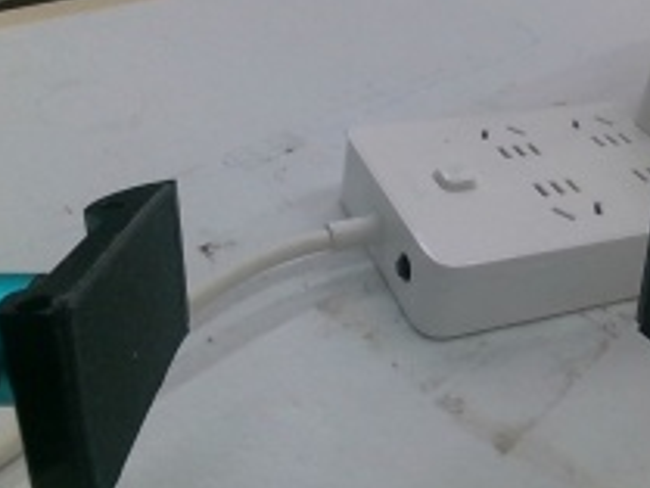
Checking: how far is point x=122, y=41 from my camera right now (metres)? Maybe 0.39 metres.
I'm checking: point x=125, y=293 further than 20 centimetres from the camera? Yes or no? no
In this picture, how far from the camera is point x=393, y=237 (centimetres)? 22 centimetres.
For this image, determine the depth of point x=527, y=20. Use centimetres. Point x=527, y=20 sits about 45 centimetres away.
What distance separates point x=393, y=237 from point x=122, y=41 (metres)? Somewhere around 0.25 metres.
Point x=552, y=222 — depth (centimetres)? 21 centimetres or so.
